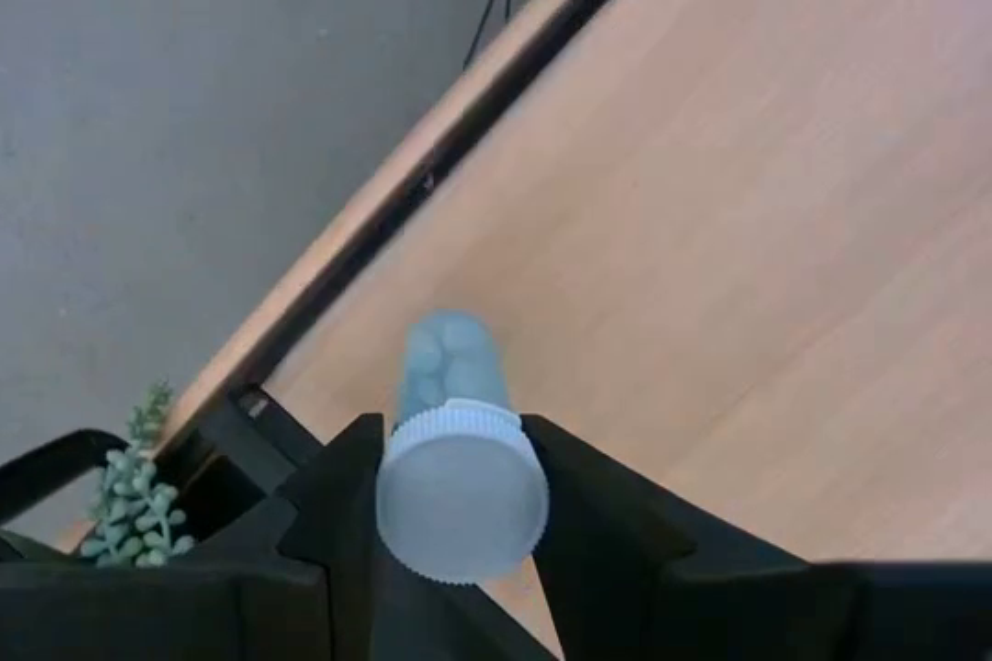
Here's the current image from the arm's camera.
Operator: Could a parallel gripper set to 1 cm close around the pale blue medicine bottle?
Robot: no
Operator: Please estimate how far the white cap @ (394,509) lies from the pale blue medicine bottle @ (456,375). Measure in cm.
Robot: 4.0 cm
